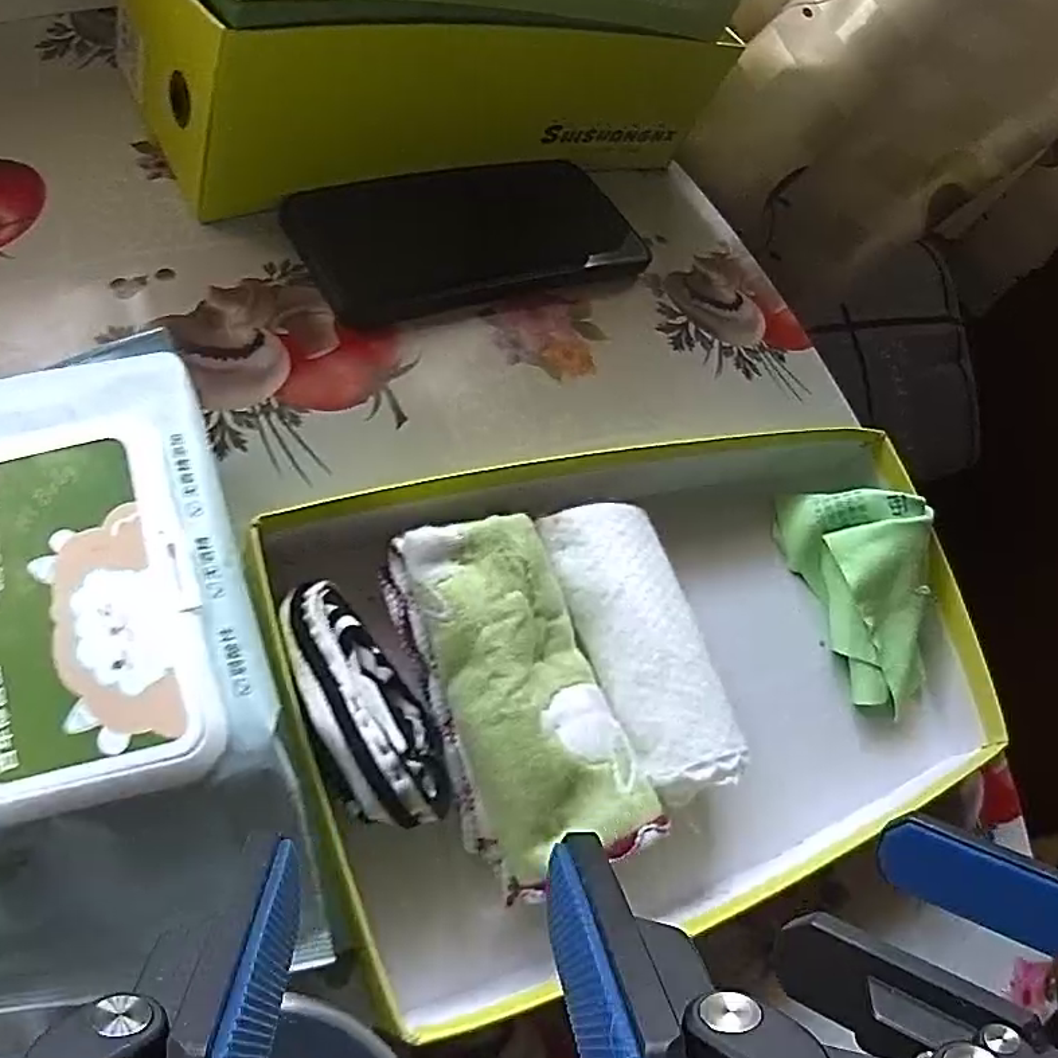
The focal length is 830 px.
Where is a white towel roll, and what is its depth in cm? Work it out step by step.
Pixel: (643, 637)
Edge pixels: (584, 506), (709, 790)
Span in the image = sqrt((709 - 584)^2 + (790 - 506)^2) = 310 px
Real span: about 10.2 cm
Depth = focal length * real span / span in the image = 830 * 10.2 / 310 = 27.3 cm
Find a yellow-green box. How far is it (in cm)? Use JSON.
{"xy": [421, 49], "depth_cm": 25.9}
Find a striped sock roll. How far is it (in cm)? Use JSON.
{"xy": [362, 707], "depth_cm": 21.3}
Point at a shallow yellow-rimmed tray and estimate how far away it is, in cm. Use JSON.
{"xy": [978, 740], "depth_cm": 30.3}
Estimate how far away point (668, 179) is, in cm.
40.1
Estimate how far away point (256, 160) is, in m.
0.285
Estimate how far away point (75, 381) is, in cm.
20.5
